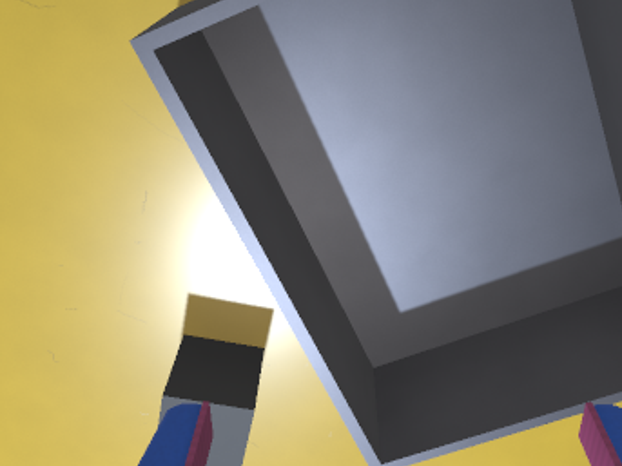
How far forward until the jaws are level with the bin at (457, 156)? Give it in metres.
0.143 m in the pointing direction.
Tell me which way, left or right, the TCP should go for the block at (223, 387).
Going by the photo, left.
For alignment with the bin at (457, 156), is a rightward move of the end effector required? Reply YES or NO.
YES.
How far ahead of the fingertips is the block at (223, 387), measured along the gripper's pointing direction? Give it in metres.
Still 0.115 m.
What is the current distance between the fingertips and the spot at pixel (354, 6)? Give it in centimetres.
About 15.3 cm straight-line.
